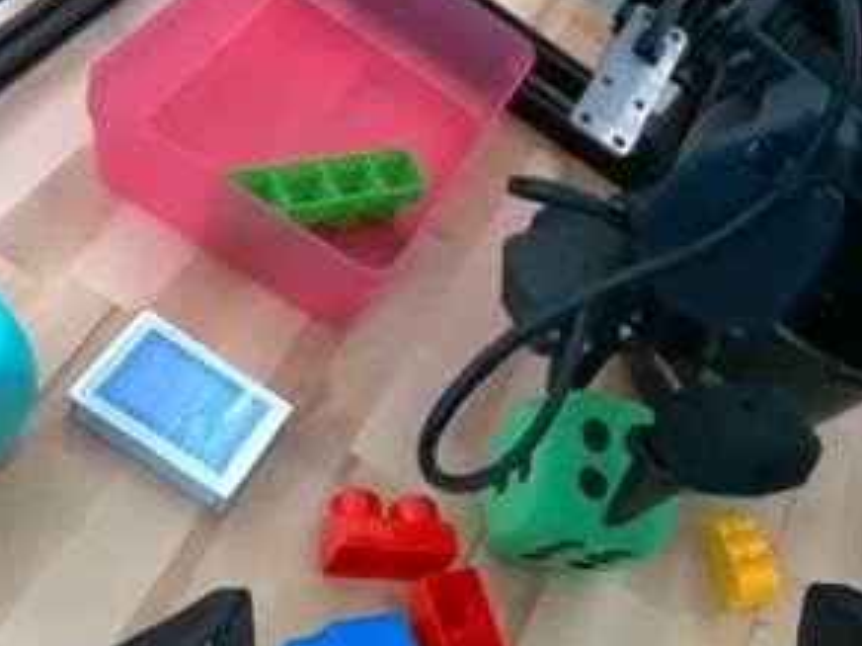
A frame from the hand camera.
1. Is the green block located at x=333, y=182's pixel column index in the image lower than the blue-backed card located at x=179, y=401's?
No
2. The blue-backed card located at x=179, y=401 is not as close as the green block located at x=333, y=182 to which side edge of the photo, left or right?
Right
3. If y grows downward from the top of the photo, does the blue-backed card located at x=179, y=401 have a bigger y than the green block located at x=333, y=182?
Yes
